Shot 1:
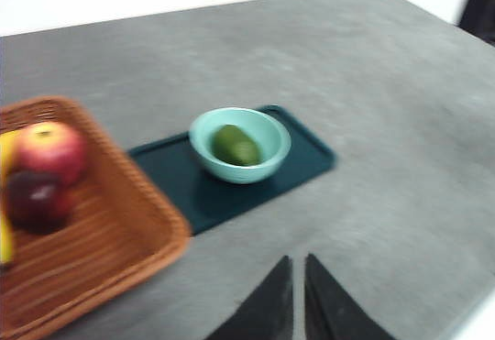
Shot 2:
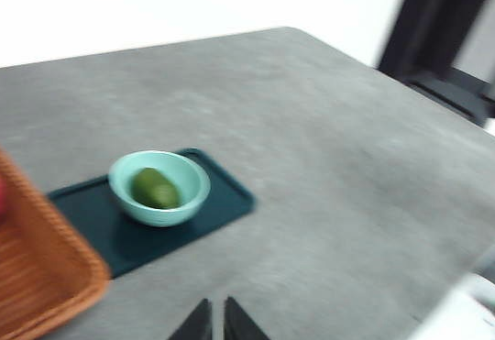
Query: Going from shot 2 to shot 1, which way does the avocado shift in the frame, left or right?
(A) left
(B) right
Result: (B) right
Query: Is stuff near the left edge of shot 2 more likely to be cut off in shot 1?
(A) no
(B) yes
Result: (A) no
